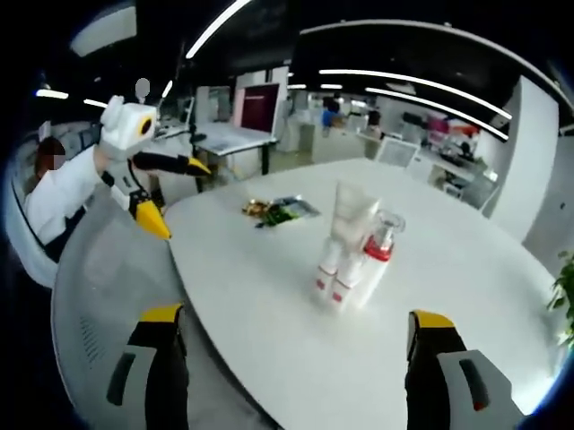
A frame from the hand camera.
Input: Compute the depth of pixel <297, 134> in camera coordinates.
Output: roughly 340.9 cm
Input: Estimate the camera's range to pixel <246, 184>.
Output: roughly 65.3 cm
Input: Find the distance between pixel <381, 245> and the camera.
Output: roughly 21.2 cm
